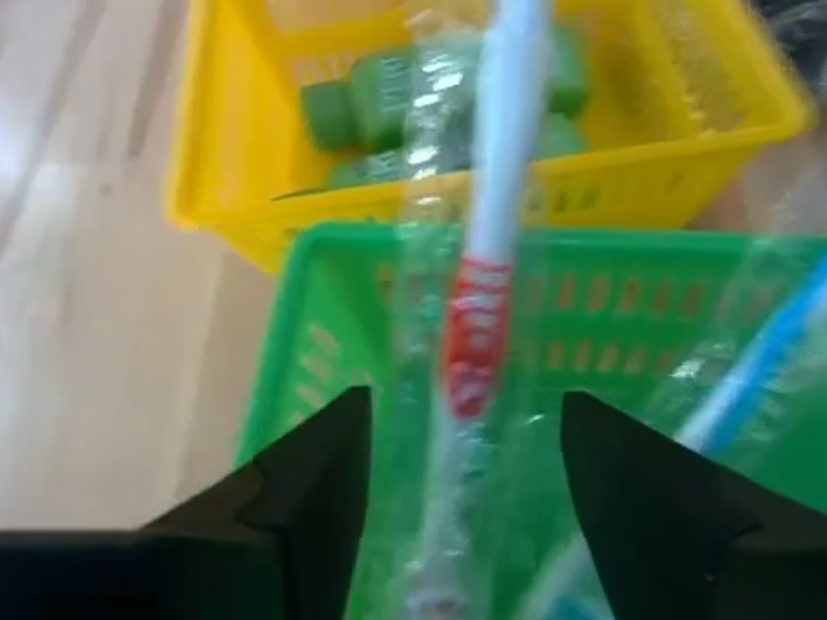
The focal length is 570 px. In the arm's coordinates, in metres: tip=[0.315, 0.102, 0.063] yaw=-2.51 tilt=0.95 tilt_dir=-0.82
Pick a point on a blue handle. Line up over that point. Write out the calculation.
Blue handle: pixel (811, 301)
Where the gripper would land: (488, 468)
Error right in the picture ≈ 0.067 m
Error up in the picture ≈ 0.020 m
Picture right, in the arm's axes = (cos(yaw), sin(yaw)) = (cos(-2.51), sin(-2.51)) = (-0.807, -0.590)
Picture up, in the arm's axes = (-sin(yaw), cos(yaw)) = (0.590, -0.807)
Move = error right × picture right + error up × picture up = 0.067 × (-0.807, -0.590) + 0.020 × (0.590, -0.807) = (-0.042, -0.056) m
New position = tip + move = (0.315, 0.102) + (-0.042, -0.056) = (0.273, 0.046) m
Distance to move = √((-0.042)² + (-0.056)²) = 0.070 m
Already lined up (within 0.02 m)? 0.070 ≥ 0.02, so no
